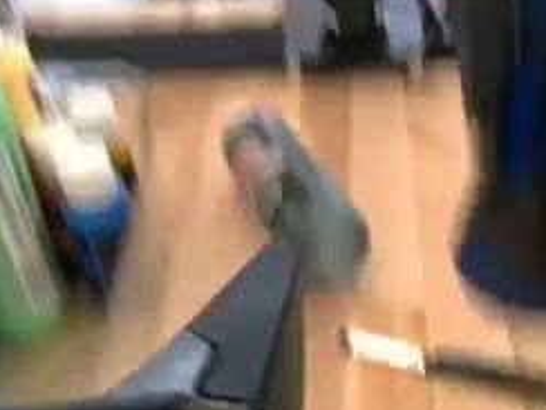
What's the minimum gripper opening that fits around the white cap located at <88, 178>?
~2.7 centimeters
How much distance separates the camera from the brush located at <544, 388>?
~35.7 centimeters
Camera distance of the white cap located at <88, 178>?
~36.0 centimeters
